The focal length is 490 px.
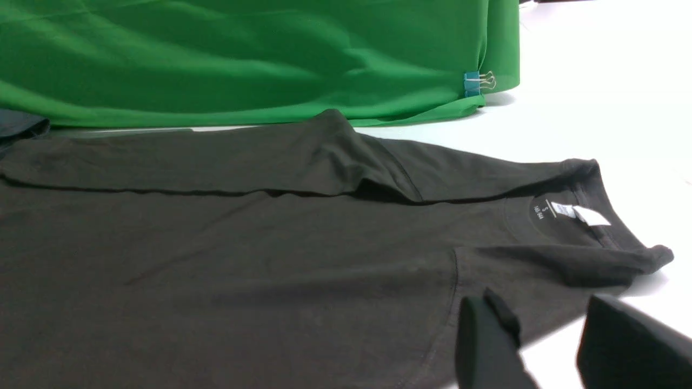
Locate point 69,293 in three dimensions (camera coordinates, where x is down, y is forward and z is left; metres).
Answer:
(0.074, 0.406, 0.236)

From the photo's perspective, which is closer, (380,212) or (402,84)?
(380,212)

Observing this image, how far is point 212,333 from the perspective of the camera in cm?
35.6

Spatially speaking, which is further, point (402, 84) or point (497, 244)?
point (402, 84)

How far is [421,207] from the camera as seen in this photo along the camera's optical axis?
0.476 metres

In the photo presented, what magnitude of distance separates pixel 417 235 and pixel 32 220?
39.5 cm

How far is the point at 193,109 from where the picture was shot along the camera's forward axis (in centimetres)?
69.9

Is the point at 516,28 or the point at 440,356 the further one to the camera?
the point at 516,28

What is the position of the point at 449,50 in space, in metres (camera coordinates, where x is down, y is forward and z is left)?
(-0.199, 0.638, -0.121)

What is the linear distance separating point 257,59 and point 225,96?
0.072m

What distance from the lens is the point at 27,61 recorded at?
2.245ft

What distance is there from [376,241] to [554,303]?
154 millimetres

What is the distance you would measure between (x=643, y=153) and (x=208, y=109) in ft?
1.800

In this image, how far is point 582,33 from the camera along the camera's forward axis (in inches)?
36.98

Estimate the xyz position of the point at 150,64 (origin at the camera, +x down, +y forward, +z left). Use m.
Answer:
(-0.190, 0.672, 0.280)

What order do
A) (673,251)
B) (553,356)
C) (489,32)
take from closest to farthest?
(553,356)
(673,251)
(489,32)

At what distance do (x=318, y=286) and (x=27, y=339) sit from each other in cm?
21.8

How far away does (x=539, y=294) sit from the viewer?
0.364 m

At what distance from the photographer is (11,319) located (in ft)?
1.261

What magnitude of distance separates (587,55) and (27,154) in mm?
852

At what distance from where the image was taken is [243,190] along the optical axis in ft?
1.728

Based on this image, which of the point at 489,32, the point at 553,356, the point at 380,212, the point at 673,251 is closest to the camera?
the point at 553,356

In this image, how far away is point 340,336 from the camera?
1.131 ft
